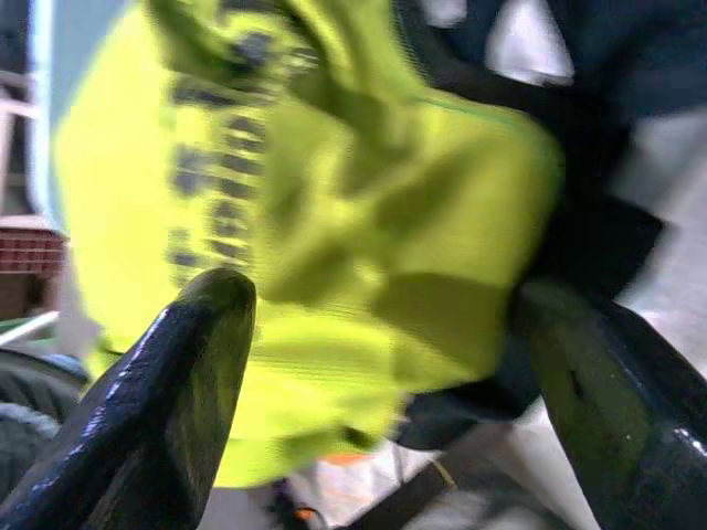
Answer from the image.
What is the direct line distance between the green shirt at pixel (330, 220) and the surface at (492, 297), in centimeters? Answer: About 4.4 cm, straight-line.
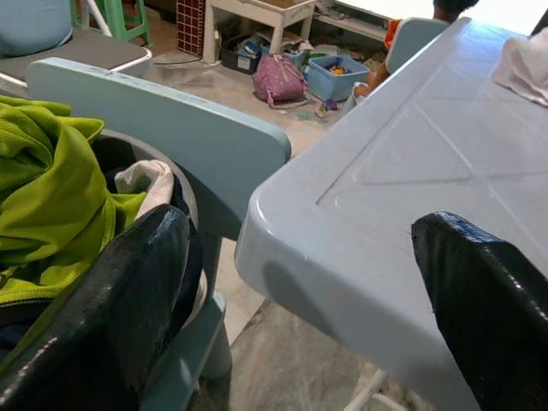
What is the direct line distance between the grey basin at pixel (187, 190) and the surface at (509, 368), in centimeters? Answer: About 34.5 cm, straight-line.
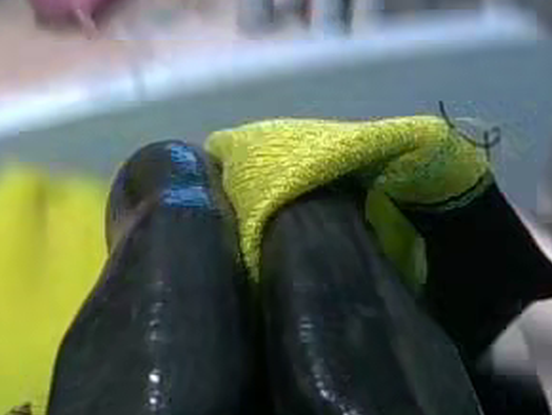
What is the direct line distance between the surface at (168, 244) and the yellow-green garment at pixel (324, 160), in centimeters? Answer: About 2.0 cm, straight-line.
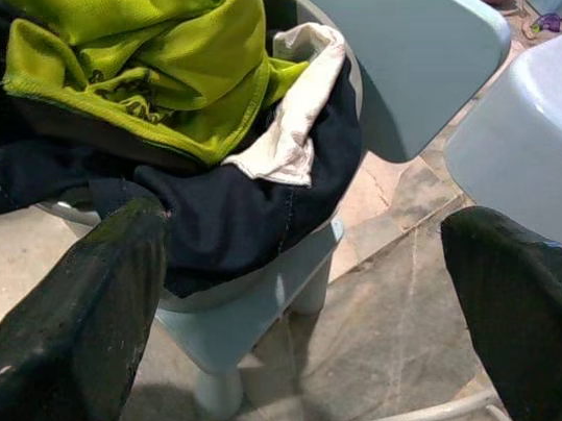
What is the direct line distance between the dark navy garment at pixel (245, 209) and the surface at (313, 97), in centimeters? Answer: About 10.3 cm, straight-line.
